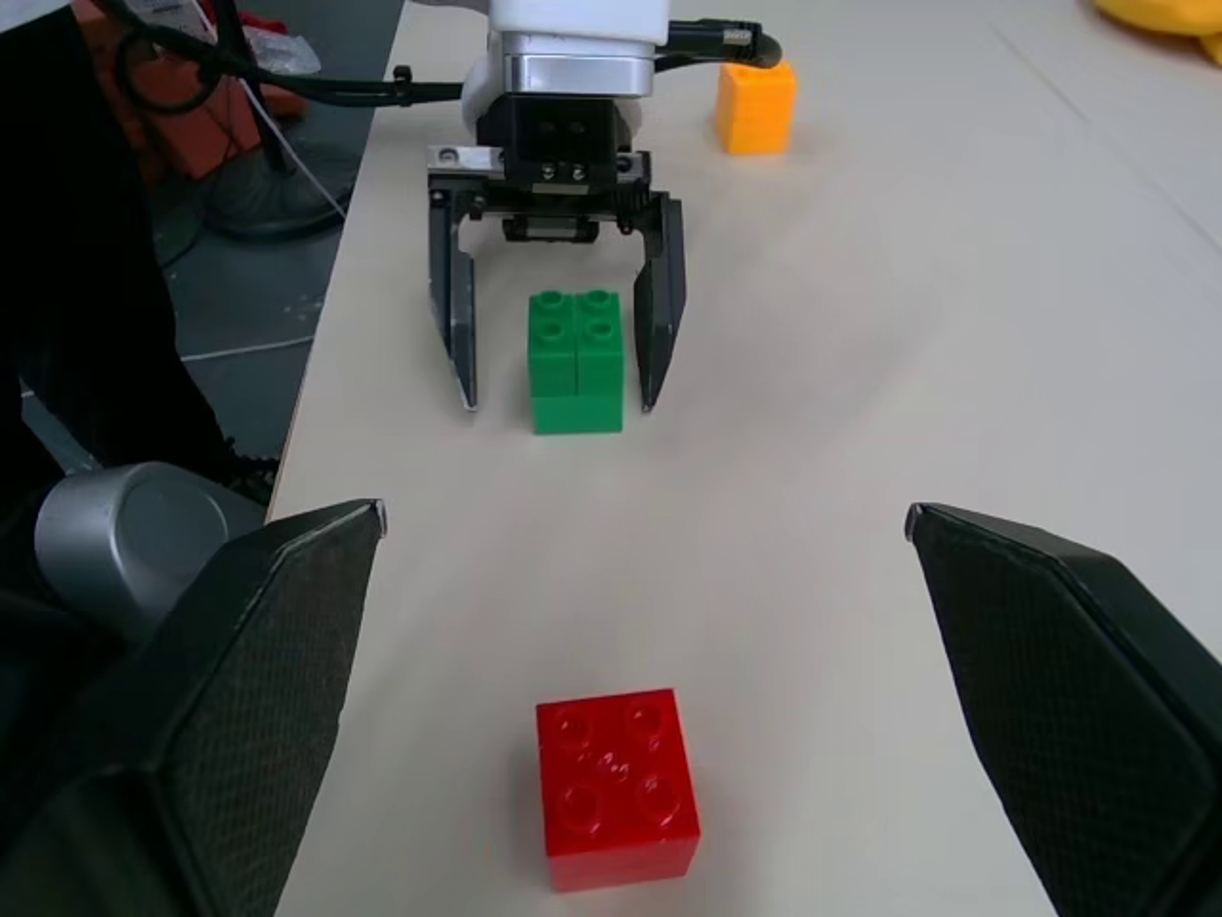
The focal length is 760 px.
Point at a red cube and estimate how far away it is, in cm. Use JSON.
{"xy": [615, 788], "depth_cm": 14.8}
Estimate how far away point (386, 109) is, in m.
0.406
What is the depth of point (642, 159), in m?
0.265
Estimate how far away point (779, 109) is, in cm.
36.2
